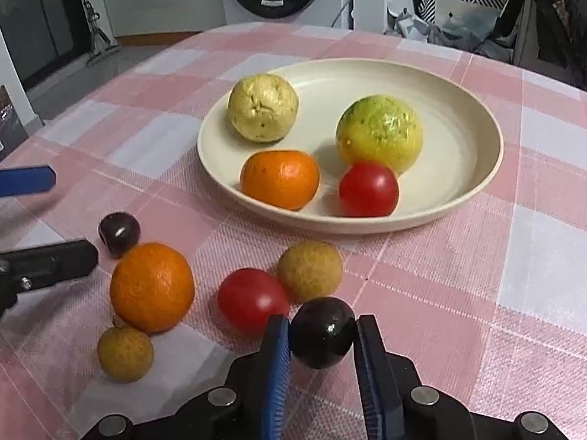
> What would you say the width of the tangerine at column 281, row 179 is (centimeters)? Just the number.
4.3
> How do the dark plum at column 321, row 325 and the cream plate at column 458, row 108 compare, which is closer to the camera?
dark plum
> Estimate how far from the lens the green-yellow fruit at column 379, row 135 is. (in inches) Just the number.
7.3
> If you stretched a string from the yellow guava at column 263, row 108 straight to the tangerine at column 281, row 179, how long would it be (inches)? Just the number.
2.7
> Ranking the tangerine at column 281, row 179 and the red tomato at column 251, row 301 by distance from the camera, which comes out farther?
tangerine
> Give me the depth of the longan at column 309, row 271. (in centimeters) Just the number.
15.6
